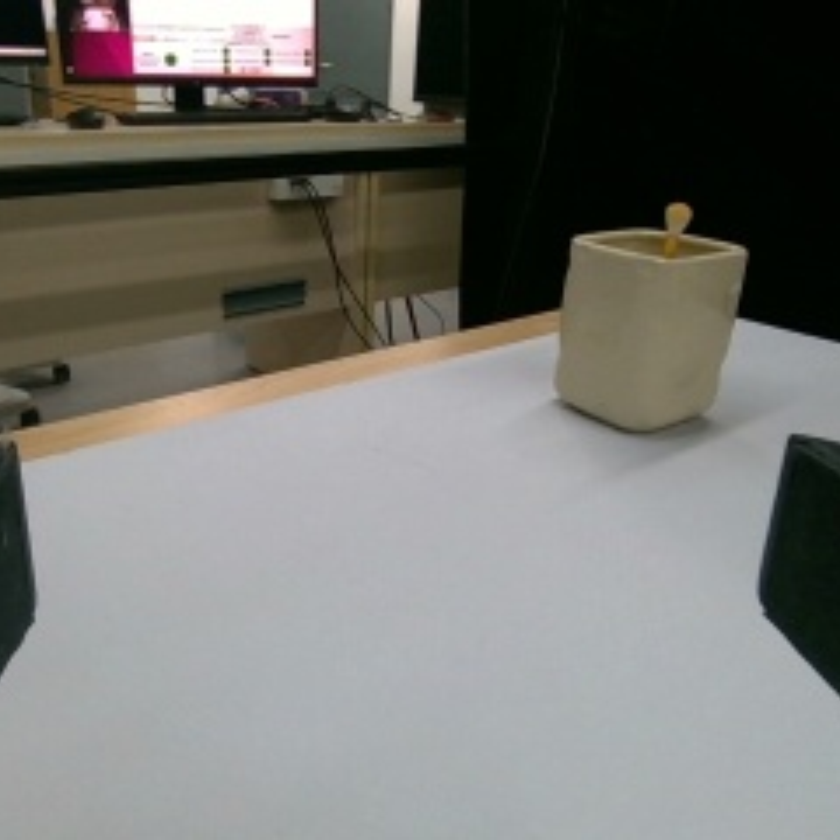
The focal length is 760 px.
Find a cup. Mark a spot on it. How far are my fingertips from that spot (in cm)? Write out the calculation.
Where the fingertips would meet: at (380, 470), depth ≈ 11.4 cm
Cup: at (645, 302), depth ≈ 42.7 cm
Forward = object depth − fingertip depth = 42.7 − 11.4 = 31.3 cm
Right of the fingertips ≈ 17.6 cm
Down from the fingertips ≈ -7.4 cm
Distance = √(forward² + right² + down²) = √(31.3² + 17.6² + (-7.4)²) = 36.7 cm
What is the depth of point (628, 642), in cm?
28.9
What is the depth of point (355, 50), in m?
3.11
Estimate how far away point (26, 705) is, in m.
0.26
